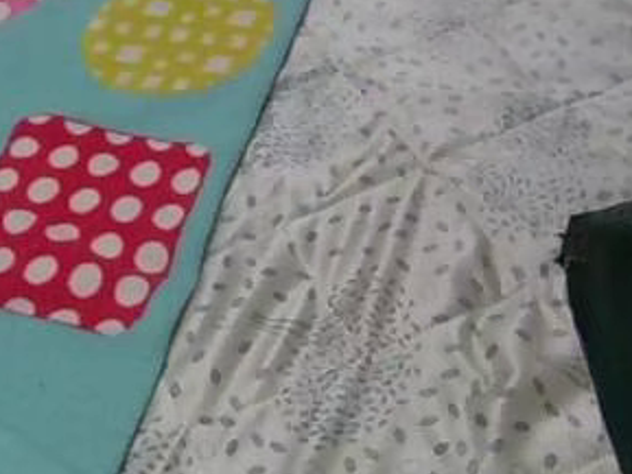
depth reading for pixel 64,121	0.546 metres.
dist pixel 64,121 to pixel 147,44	0.085 metres.
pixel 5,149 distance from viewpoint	0.533 metres.
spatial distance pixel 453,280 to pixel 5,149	0.280 metres.
